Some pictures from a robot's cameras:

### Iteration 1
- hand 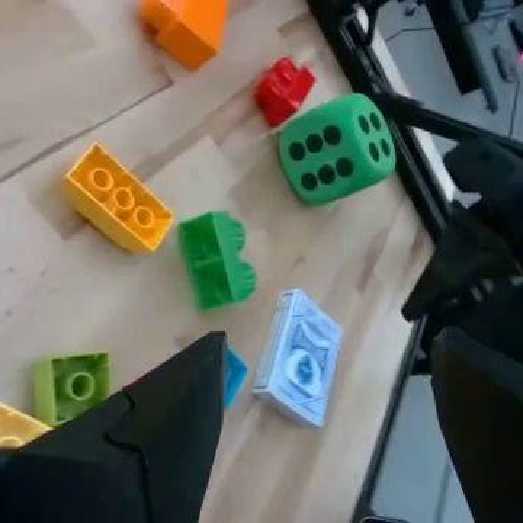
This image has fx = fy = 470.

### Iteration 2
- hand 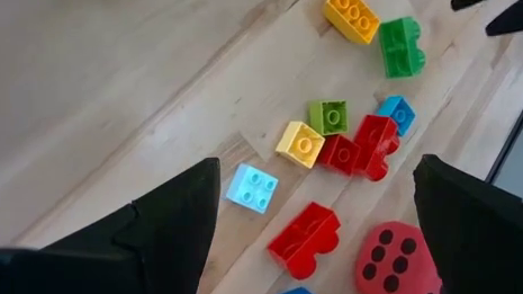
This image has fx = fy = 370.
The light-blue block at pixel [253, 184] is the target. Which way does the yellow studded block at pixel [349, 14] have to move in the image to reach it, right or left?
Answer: Left
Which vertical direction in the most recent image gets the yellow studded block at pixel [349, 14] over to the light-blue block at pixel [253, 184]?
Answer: Down
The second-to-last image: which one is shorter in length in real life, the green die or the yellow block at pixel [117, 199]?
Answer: The yellow block
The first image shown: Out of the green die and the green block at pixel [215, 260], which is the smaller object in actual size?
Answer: The green block
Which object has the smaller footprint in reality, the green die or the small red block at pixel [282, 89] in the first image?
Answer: The small red block
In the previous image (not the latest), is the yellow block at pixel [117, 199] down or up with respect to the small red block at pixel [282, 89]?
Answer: Down
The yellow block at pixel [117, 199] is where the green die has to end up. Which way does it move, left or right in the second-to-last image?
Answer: Left
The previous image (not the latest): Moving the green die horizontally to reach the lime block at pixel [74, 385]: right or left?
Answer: Left
